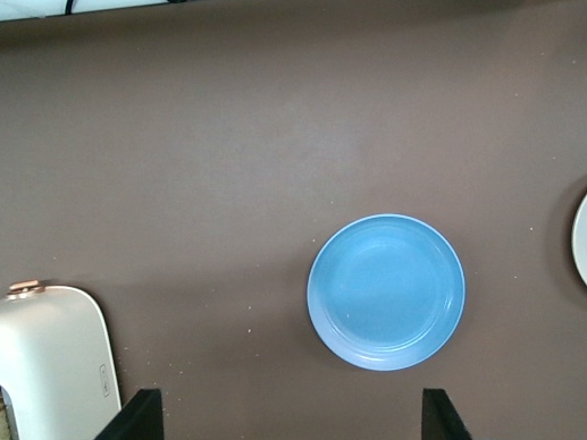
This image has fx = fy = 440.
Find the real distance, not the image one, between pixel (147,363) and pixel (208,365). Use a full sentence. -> Pixel (147,363) and pixel (208,365) are 7.8cm apart.
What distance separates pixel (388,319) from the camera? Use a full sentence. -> The estimated depth of pixel (388,319) from the camera is 55.6cm.
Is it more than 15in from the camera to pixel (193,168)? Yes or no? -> Yes
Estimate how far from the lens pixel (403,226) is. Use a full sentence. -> The depth of pixel (403,226) is 54.1cm.
